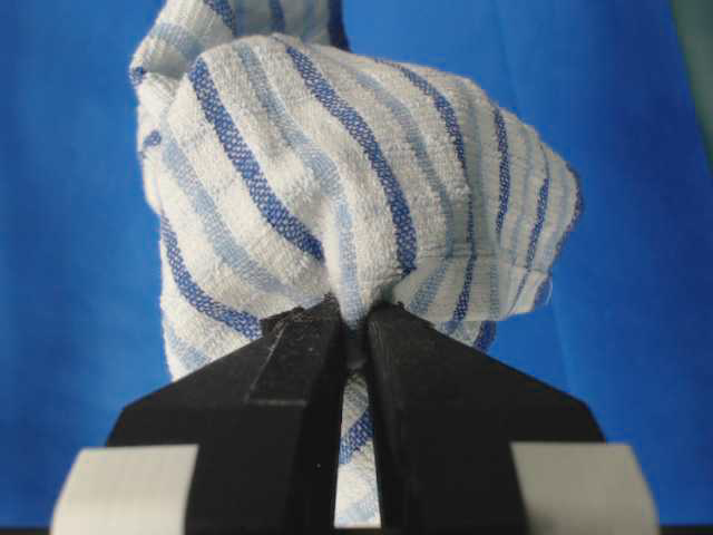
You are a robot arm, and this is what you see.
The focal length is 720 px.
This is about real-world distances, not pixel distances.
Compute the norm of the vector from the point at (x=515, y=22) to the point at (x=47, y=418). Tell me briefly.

Close to 47.7 centimeters.

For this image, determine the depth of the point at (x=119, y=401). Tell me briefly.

Maybe 53.0 centimeters.

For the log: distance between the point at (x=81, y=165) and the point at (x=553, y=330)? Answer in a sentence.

The distance is about 38.4 centimeters.

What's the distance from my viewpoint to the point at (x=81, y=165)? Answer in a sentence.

The point at (x=81, y=165) sits about 55.7 centimeters away.

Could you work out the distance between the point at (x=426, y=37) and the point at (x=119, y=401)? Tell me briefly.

Straight line: 37.1 centimeters.

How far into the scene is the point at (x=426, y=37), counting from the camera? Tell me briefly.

Around 58.8 centimeters.

